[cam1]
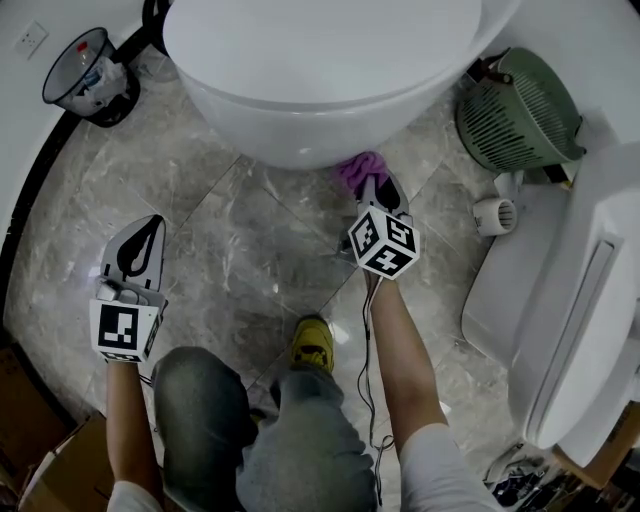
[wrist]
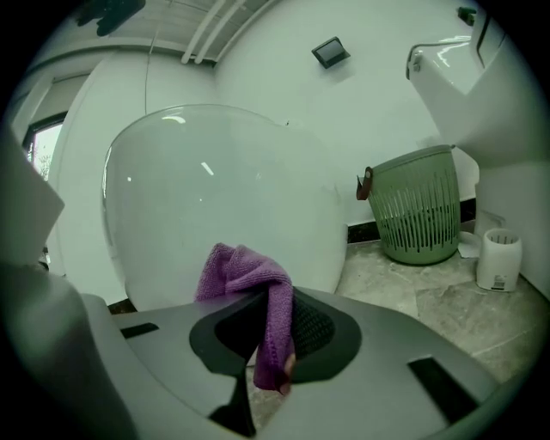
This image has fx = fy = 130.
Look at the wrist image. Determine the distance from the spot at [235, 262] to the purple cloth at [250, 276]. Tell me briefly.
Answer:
approx 20 millimetres
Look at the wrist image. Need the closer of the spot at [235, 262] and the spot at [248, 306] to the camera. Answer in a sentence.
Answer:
The spot at [248, 306] is the nearer one.
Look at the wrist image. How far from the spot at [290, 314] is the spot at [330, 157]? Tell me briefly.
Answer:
Roughly 757 millimetres in a straight line.
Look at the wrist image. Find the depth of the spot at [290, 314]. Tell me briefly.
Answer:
Around 87 millimetres.
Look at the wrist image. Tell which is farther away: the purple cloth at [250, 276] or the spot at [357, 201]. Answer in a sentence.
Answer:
That would be the spot at [357, 201].
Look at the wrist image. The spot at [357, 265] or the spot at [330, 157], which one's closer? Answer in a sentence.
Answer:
That would be the spot at [357, 265].
